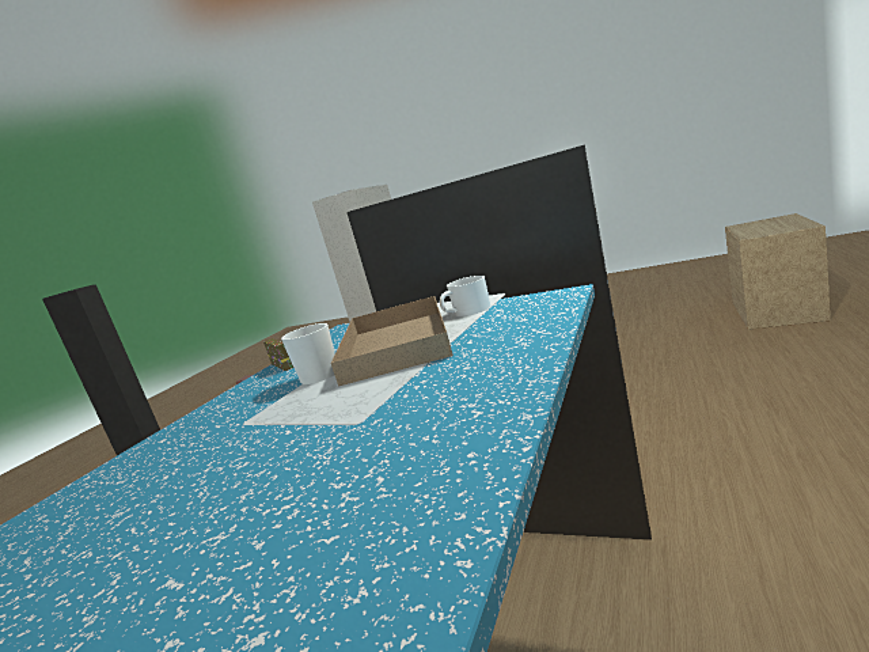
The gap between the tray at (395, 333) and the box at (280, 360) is 13.3 cm.
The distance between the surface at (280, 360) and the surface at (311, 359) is 19.7 cm.
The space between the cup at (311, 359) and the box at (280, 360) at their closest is 10.1 cm.
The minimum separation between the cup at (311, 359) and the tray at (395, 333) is 0.9 cm.
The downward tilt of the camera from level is 14 degrees.
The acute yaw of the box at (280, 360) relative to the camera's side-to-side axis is 55 degrees.
